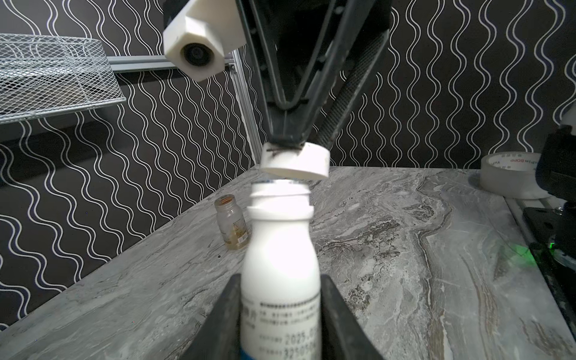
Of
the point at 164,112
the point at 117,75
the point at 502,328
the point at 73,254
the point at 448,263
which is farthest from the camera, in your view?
the point at 164,112

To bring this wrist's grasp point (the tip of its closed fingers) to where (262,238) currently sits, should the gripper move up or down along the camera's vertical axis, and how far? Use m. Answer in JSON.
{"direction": "up", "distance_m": 0.026}

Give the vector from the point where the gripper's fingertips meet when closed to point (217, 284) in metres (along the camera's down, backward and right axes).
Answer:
(0.128, -0.239, -0.108)

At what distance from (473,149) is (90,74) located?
839 millimetres

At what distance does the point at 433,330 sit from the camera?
0.21 metres

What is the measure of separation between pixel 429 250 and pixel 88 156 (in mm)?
710

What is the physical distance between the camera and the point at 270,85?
0.279ft

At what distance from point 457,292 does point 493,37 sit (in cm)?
45.9

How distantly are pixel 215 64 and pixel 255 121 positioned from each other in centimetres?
71.8

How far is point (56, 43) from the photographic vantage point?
380mm

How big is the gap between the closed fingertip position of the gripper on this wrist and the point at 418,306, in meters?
0.24

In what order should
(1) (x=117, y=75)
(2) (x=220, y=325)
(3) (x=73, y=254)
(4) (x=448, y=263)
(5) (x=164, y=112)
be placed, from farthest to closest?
(5) (x=164, y=112)
(1) (x=117, y=75)
(3) (x=73, y=254)
(4) (x=448, y=263)
(2) (x=220, y=325)

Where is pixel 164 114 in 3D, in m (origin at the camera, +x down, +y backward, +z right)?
(-0.154, -0.604, -0.355)

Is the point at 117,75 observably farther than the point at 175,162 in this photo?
No

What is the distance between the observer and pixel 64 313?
0.35 meters

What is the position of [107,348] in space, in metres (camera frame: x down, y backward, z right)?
(0.231, -0.278, -0.242)

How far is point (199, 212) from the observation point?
582mm

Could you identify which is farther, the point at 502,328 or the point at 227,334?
the point at 502,328

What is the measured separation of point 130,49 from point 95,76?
216 millimetres

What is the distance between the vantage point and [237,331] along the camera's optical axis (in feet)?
0.25

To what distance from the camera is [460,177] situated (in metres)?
0.45

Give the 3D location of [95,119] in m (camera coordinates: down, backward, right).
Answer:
(-0.110, -0.483, -0.450)

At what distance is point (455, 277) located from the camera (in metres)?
0.26

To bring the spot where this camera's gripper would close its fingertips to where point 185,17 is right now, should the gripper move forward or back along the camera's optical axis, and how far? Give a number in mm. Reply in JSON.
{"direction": "forward", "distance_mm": 28}

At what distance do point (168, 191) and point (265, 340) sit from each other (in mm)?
636

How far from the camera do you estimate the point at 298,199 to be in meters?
0.08

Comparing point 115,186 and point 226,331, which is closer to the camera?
point 226,331
